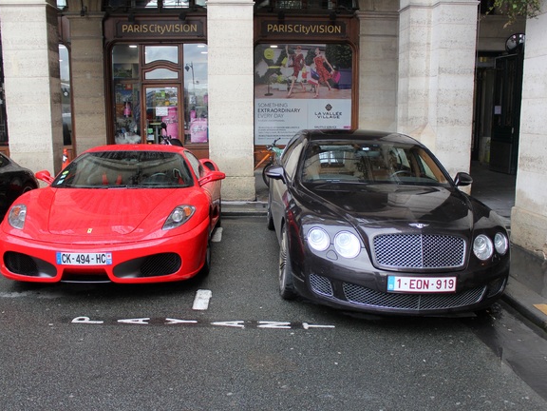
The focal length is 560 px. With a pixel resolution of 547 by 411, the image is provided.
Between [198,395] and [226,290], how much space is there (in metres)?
2.12

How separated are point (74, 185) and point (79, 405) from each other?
10.7 ft

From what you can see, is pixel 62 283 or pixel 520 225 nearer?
pixel 62 283

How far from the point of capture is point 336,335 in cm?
445

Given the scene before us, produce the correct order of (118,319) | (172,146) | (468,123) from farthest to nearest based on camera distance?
1. (468,123)
2. (172,146)
3. (118,319)

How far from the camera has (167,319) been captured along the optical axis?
15.5 feet

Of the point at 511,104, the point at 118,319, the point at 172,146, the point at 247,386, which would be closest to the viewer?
the point at 247,386

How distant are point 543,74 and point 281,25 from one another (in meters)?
8.53

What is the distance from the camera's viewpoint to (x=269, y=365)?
390cm

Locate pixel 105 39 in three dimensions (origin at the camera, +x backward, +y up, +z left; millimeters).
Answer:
(-14056, 4137, 4185)

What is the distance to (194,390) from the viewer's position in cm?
352

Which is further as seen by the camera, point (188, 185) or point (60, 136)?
point (60, 136)

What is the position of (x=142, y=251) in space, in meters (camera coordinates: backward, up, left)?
(-4.85, -0.40, 1.13)

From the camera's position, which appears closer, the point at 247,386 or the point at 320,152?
the point at 247,386

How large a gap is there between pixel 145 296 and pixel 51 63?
7.04 meters

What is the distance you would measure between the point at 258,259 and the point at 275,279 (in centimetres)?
84

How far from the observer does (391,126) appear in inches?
565

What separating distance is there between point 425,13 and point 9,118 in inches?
313

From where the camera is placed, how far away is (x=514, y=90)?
546 inches

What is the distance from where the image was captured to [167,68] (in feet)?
47.2

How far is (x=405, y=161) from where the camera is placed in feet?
19.5

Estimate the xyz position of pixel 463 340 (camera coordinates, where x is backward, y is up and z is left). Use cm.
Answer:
(-444, -106, -150)

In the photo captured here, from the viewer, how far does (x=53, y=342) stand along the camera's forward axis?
420cm
